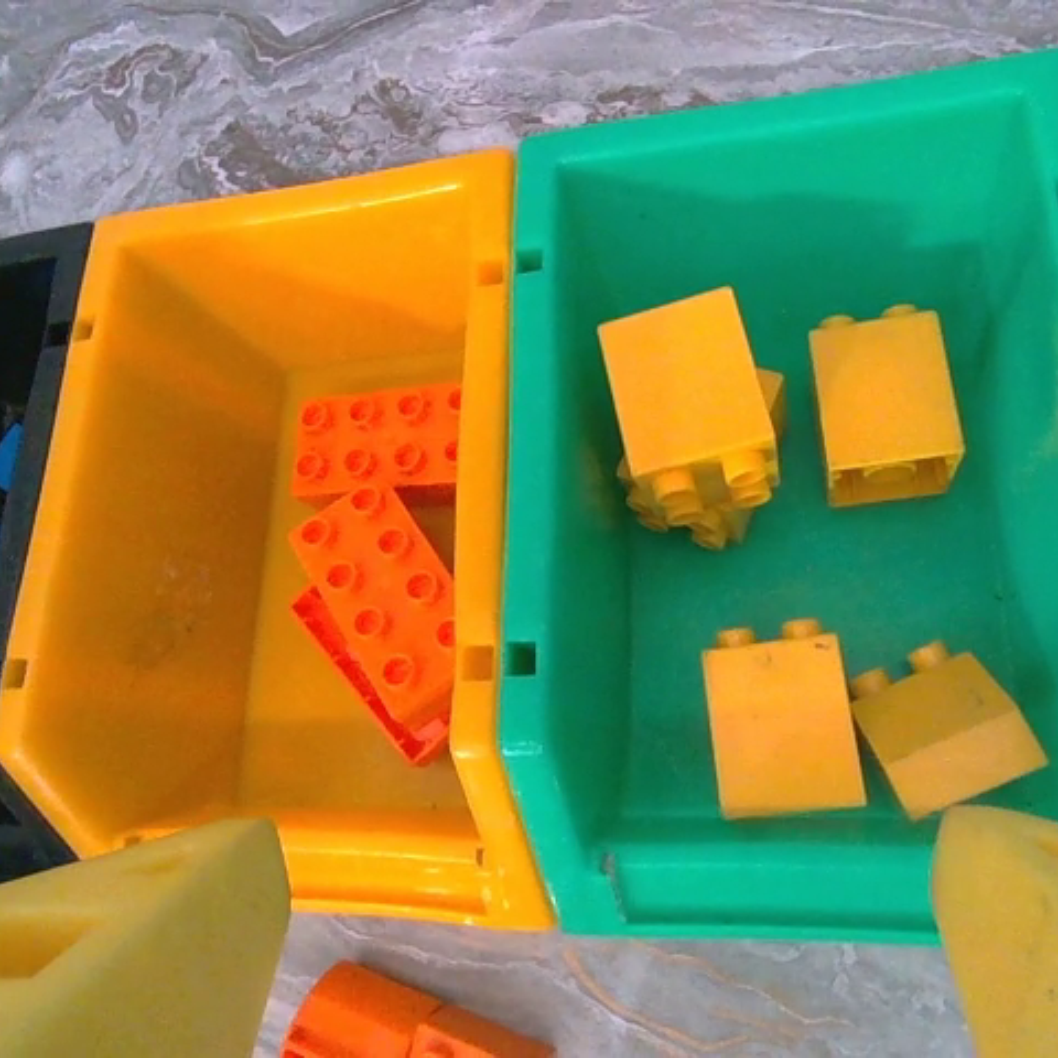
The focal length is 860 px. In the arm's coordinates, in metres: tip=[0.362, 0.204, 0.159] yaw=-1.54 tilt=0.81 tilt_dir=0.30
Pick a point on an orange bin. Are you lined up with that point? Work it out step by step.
Orange bin: at (223, 662)
Spot straight below the gripper: (731, 838)
Offset right in the image ≈ -0.149 m
Offset up in the image ≈ 0.052 m
Image right, in the arm's axes = (cos(yaw), sin(yaw)) = (cos(-1.54), sin(-1.54)) = (0.031, -1.000)
Image up, in the arm's axes = (-sin(yaw), cos(yaw)) = (1.000, 0.031)
Move = offset right × image right + offset up × image up = -0.149 × (0.031, -1.000) + 0.052 × (1.000, 0.031) = (0.047, 0.151) m
New position = tip + move = (0.362, 0.204) + (0.047, 0.151) = (0.409, 0.355) m
Distance to move = √(0.047² + 0.151²) = 0.158 m
Lined up (within 0.02 m)? 0.158 ≥ 0.02, so no
